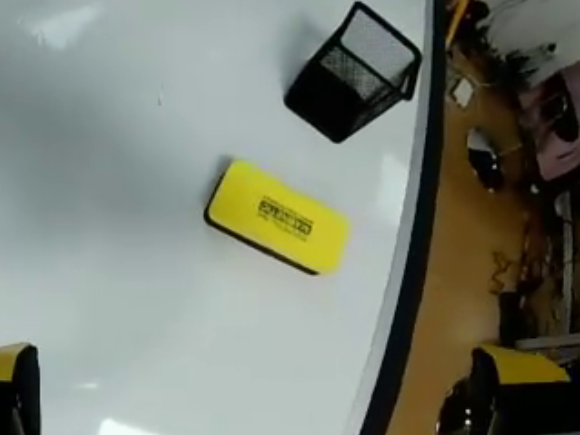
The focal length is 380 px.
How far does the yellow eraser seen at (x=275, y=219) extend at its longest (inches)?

I'd say 4.4 inches.

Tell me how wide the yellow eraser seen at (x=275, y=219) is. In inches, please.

About 2.1 inches.

